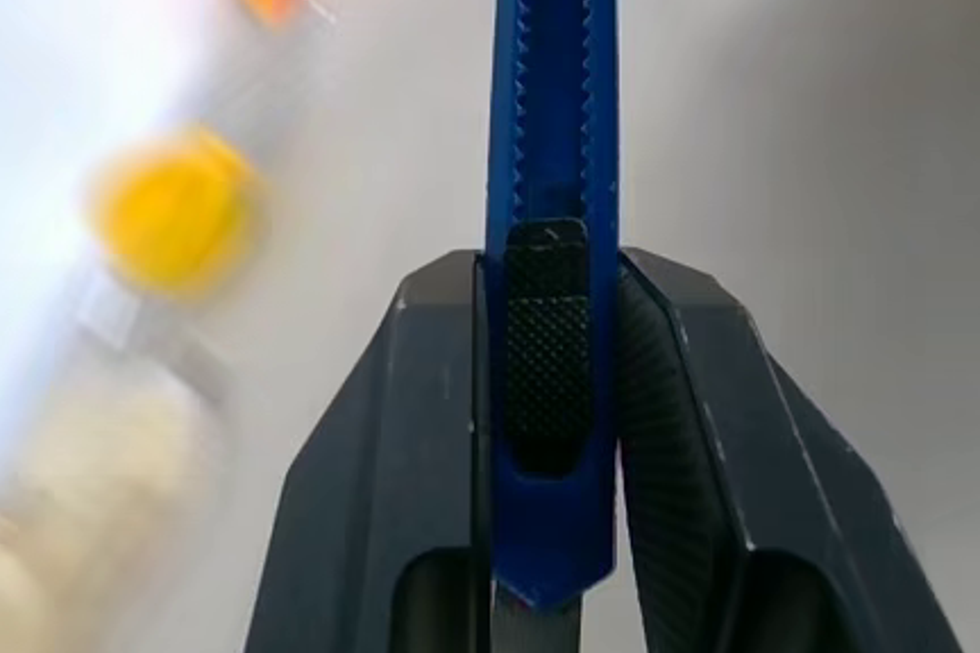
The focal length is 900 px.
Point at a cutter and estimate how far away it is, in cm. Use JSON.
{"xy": [554, 105], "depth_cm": 9.9}
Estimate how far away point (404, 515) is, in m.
0.060
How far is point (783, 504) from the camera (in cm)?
6.1
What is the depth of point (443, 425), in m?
0.065
